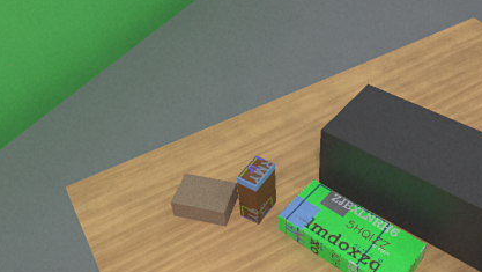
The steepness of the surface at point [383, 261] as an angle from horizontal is 0°.
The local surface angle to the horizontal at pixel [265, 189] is 90°.
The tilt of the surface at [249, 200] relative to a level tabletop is 90°.
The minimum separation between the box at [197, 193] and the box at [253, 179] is 0.010 meters.
